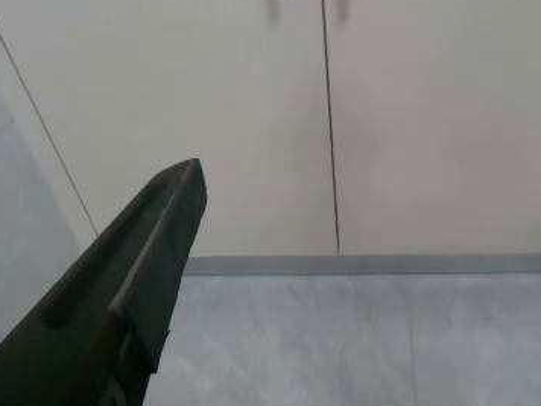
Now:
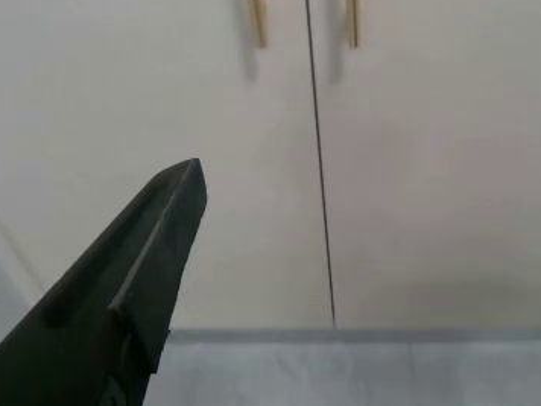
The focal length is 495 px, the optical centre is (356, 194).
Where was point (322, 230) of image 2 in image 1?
[330, 158]
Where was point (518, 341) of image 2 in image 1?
[501, 274]
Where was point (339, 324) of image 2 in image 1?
[343, 251]
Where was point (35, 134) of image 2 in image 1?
[95, 70]
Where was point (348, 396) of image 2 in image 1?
[351, 318]
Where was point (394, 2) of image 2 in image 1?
out of view
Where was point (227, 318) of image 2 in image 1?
[246, 245]
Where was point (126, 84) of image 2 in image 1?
[173, 25]
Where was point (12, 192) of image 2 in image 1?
[71, 124]
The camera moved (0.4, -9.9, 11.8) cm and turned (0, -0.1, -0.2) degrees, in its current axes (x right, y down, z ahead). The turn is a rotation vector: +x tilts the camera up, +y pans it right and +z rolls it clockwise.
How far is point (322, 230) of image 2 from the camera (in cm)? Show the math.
Same point in image 1: (330, 158)
Lens distortion: small
Without the rotation = (330, 158) rotated by (0, 0.1, 0.2) degrees = (331, 158)
Shift in y = 158 - 230 = -72 px
Pixels from centre = 158 - 194 = -36 px
Depth = (focal length * move down - pixels from centre * move ahead) / shift = (495 * (-9.9) - (-36) * 11.8) / (-72) = (-4900.5 - (-424.8)) / (-72) = -4475.7 / (-72) = 62.2 cm
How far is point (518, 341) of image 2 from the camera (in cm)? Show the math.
Same point in image 1: (501, 274)
Lens distortion: small
Without the rotation = (501, 274) rotated by (0, 0.1, 0.2) degrees = (502, 275)
Shift in y = 275 - 341 = -66 px
Pixels from centre = 275 - 194 = 81 px
Depth = (focal length * move down - pixels from centre * move ahead) / shift = (495 * (-9.9) - 81 * 11.8) / (-66) = (-4900.5 - 955.8) / (-66) = -5856.3 / (-66) = 88.7 cm
